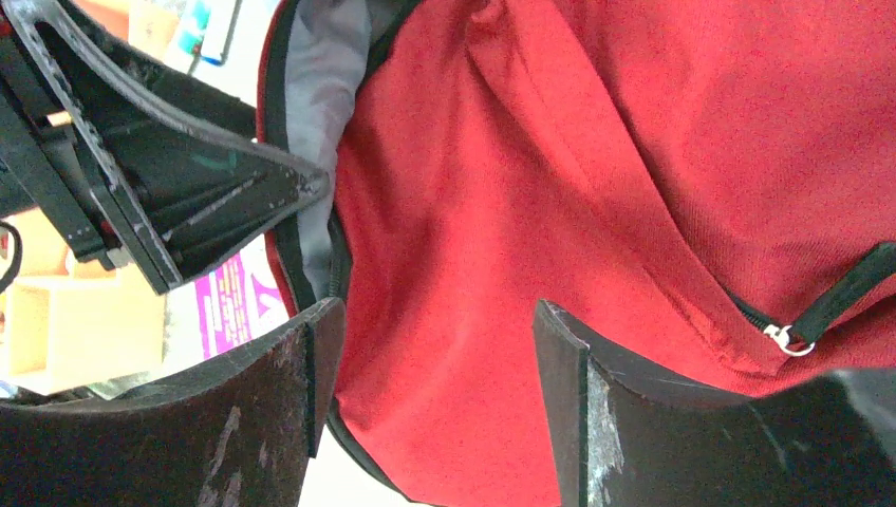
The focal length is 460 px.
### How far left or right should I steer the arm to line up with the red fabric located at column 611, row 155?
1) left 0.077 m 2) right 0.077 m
2) right 0.077 m

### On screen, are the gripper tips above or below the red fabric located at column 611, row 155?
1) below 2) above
1) below

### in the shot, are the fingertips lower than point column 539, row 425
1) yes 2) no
2) no

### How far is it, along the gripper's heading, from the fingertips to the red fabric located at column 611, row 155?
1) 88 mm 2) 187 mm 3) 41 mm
1) 88 mm

